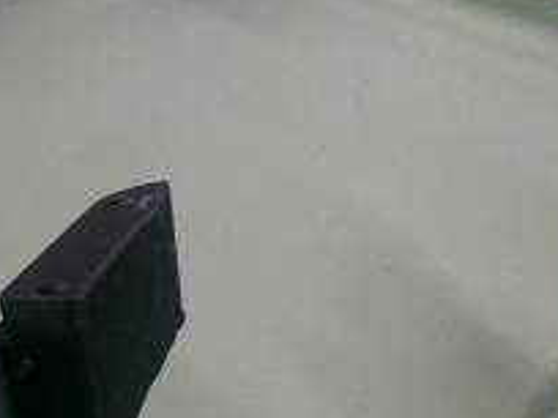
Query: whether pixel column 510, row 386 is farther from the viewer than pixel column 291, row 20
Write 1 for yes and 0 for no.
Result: 0
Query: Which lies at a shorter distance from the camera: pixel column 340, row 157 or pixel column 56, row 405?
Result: Between pixel column 340, row 157 and pixel column 56, row 405, the one that comes first in depth is pixel column 56, row 405.
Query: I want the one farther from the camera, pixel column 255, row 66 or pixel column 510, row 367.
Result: Ranking pixel column 255, row 66 and pixel column 510, row 367 by depth, the farther comes out as pixel column 255, row 66.
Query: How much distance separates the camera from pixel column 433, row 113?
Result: Looking through the camera, pixel column 433, row 113 is about 180 mm away.
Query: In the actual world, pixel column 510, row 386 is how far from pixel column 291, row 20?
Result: Taking depth into account, pixel column 510, row 386 and pixel column 291, row 20 are 158 mm apart.
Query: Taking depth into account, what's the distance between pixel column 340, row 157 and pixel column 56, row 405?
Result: The vector from pixel column 340, row 157 to pixel column 56, row 405 has a length of 126 mm.
